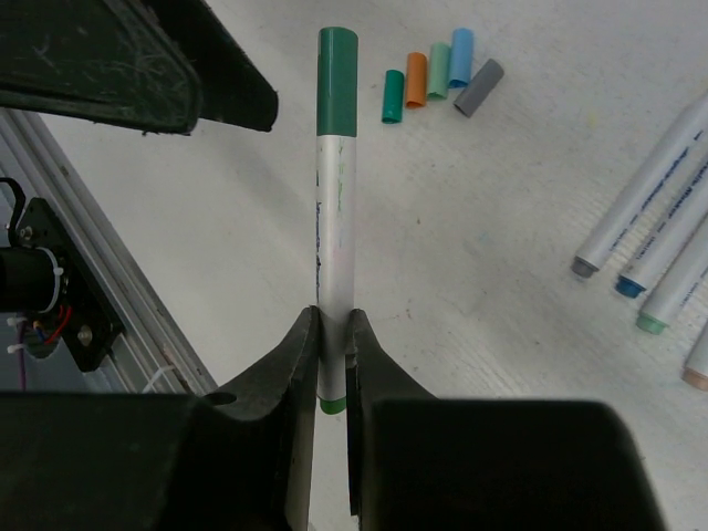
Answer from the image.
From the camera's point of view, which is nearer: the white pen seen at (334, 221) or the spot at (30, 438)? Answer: spot at (30, 438)
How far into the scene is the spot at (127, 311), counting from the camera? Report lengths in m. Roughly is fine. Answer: 0.40
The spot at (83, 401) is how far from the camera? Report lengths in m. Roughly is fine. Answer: 0.03
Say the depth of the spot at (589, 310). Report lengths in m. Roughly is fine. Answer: 0.22
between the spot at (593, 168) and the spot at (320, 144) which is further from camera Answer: spot at (593, 168)
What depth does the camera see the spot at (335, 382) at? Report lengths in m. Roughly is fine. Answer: 0.14
